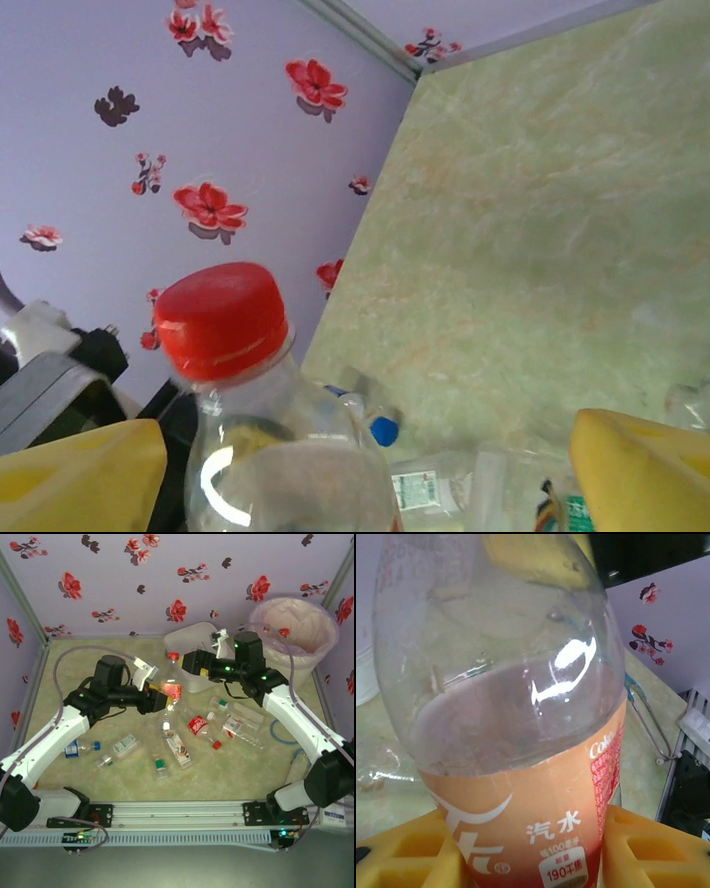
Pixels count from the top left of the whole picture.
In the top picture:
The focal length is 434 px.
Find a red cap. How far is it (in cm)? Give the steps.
Position in the image: (222, 305)
Edge pixels: (163, 349), (283, 301)
Size in pixels = √((283 − 163)² + (349 − 301)²) = 129 px
Real size ≈ 2.9 cm
Distance from the camera = focal length × real size ÷ size in pixels = 434 × 2.9 ÷ 129 = 9.8 cm
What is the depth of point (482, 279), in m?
0.477
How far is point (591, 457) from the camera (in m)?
0.086
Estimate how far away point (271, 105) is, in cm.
70.5
